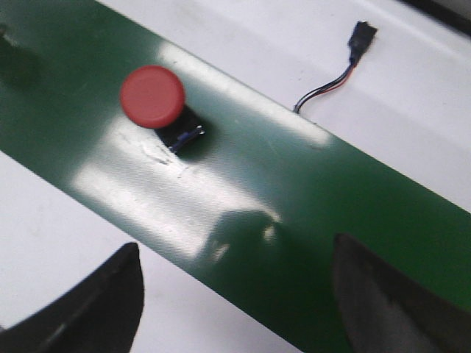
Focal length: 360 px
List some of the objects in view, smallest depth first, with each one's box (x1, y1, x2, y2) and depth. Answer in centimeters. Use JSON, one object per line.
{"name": "red round button", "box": [120, 65, 185, 129], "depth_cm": 15.9}
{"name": "black cable connector", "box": [348, 21, 378, 66], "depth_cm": 34.5}

